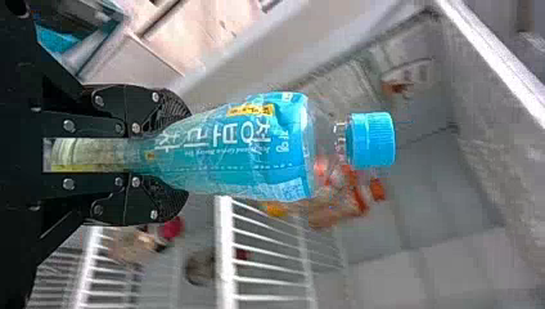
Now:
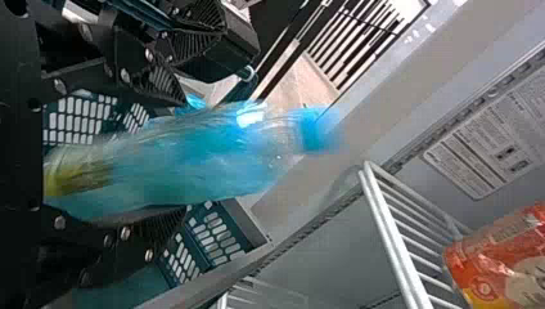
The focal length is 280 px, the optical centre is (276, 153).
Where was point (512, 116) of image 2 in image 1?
[330, 92]
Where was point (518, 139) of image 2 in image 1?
[334, 108]
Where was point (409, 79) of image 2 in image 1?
[259, 52]
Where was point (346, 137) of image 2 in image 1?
[211, 86]
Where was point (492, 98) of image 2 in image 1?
[317, 78]
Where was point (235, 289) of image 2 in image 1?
hidden
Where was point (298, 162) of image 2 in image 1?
hidden
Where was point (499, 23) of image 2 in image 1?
[320, 29]
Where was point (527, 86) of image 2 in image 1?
[339, 75]
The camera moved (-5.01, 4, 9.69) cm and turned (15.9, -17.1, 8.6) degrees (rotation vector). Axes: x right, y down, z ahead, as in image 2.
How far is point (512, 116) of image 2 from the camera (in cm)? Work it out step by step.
Match in image 1: (330, 92)
Lens distortion: small
With the camera's turn undone = (330, 92) rotated by (-15.9, 17.1, -8.6) degrees = (417, 154)
Parallax in x = 417 - 512 = -95 px
Pixels from centre = 417 - 276 = 141 px
Depth = (focal length * move right - pixels from centre * move ahead) / parallax = (280 * (-5.01) - 141 * 9.69) / (-95) = (-1402.8 - 1366.29) / (-95) = -2769.09 / (-95) = 29.1 cm
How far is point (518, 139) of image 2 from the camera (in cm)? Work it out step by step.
Match in image 1: (334, 108)
Lens distortion: small
With the camera's turn undone = (334, 108) rotated by (-15.9, 17.1, -8.6) degrees = (426, 170)
Parallax in x = 426 - 518 = -92 px
Pixels from centre = 426 - 276 = 150 px
Depth = (focal length * move right - pixels from centre * move ahead) / parallax = (280 * (-5.01) - 150 * 9.69) / (-92) = (-1402.8 - 1453.5) / (-92) = -2856.3 / (-92) = 31.0 cm
